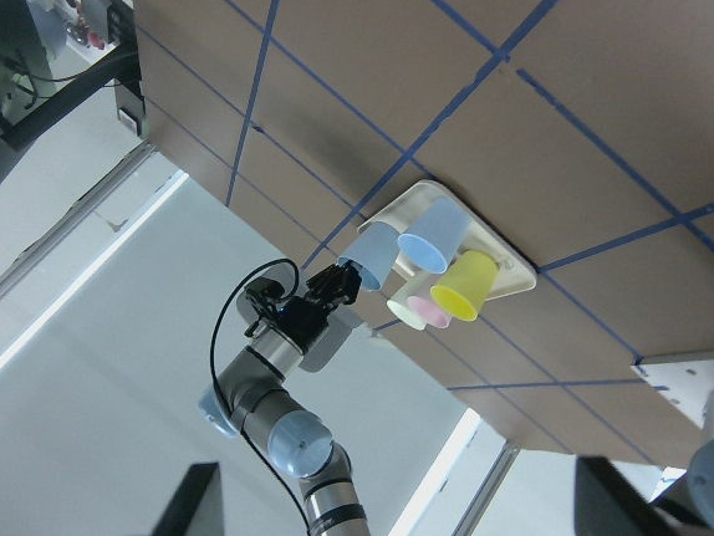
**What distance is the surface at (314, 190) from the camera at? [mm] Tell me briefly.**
Looking through the camera, the surface at (314, 190) is about 1031 millimeters away.

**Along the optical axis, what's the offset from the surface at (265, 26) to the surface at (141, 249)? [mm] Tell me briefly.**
In this image, the surface at (141, 249) is behind the surface at (265, 26) by roughly 1652 millimeters.

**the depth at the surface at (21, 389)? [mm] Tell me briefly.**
The camera is separated from the surface at (21, 389) by 2166 millimeters.

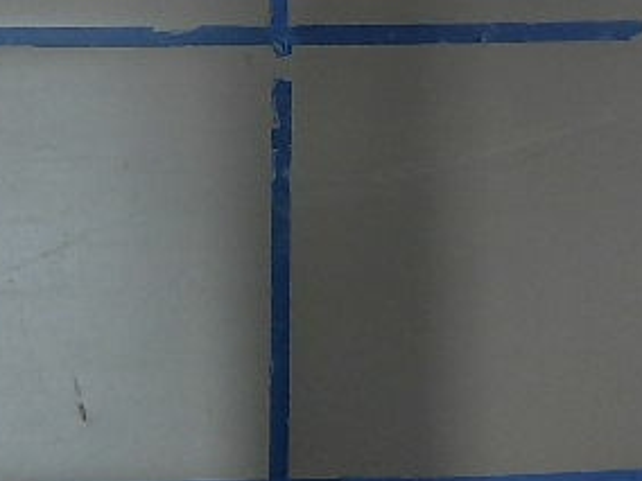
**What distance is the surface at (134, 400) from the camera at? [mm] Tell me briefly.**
Looking through the camera, the surface at (134, 400) is about 550 millimeters away.

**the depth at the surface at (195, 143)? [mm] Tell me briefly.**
The camera is separated from the surface at (195, 143) by 523 millimeters.

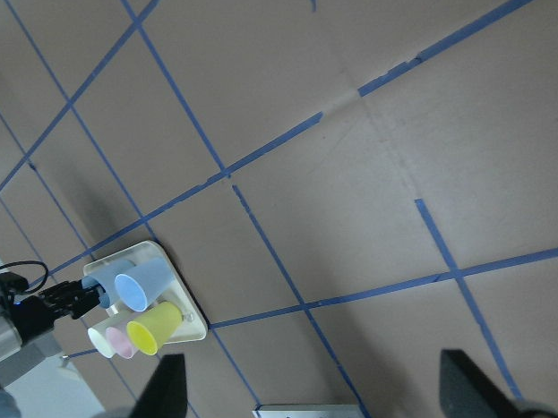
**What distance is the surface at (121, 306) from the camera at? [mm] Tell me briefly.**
Looking through the camera, the surface at (121, 306) is about 935 millimeters away.

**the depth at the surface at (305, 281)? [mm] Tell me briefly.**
The camera is separated from the surface at (305, 281) by 617 millimeters.

